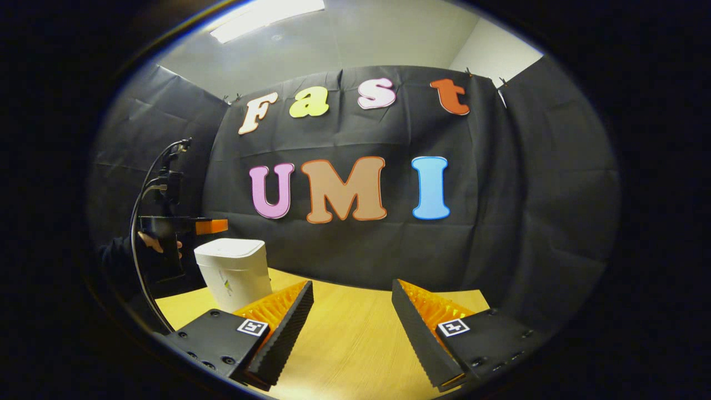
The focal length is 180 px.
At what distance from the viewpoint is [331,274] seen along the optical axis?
84.9 cm

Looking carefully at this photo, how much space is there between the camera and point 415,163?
2.307ft

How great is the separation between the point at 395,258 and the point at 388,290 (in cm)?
17.9

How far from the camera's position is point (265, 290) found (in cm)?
49.4

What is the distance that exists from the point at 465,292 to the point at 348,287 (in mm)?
532

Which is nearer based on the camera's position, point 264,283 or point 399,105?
point 264,283

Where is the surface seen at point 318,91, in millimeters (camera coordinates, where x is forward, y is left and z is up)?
(818, 187, 834)

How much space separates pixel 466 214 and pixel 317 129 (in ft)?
2.715

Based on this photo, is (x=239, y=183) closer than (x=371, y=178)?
No

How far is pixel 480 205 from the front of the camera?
630mm

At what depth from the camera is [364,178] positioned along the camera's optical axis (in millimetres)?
757

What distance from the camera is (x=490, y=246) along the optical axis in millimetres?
621

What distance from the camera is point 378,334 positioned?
431mm

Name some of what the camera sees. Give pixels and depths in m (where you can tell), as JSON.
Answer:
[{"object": "wooden table", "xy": [344, 339], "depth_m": 0.416}, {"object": "cable", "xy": [133, 233]}]

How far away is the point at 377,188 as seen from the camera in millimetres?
749

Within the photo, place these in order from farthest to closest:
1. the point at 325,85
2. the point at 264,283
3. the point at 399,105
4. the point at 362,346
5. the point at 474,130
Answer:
1. the point at 325,85
2. the point at 399,105
3. the point at 474,130
4. the point at 264,283
5. the point at 362,346

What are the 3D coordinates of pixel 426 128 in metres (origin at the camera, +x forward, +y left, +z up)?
(0.677, -0.341, 0.453)

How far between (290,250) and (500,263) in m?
1.038
